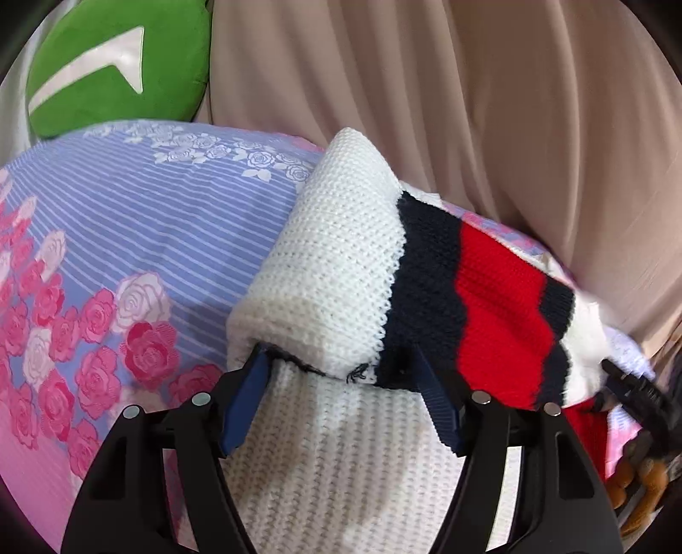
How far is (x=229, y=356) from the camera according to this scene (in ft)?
0.36

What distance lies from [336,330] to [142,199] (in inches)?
6.32

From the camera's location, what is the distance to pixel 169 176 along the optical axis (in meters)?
0.16

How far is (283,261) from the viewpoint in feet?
0.40

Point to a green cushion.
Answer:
[115, 64]

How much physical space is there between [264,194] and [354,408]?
0.15m

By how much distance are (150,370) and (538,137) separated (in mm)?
435

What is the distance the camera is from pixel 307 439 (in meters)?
0.09

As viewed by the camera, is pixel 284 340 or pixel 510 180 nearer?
pixel 284 340

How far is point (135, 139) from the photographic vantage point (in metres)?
0.17

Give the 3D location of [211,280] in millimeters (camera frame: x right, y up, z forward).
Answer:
(-69, 1, 131)

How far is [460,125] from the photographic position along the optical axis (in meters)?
0.28

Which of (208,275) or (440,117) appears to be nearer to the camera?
(208,275)

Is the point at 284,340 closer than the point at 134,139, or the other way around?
the point at 284,340

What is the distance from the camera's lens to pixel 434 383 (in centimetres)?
8.7

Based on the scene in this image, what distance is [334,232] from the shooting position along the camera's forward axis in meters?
0.13

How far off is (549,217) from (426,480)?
41.9cm

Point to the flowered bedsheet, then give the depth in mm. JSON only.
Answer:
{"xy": [128, 235], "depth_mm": 126}

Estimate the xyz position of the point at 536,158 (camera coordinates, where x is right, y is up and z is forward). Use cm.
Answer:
(26.7, 16.7, 25.6)
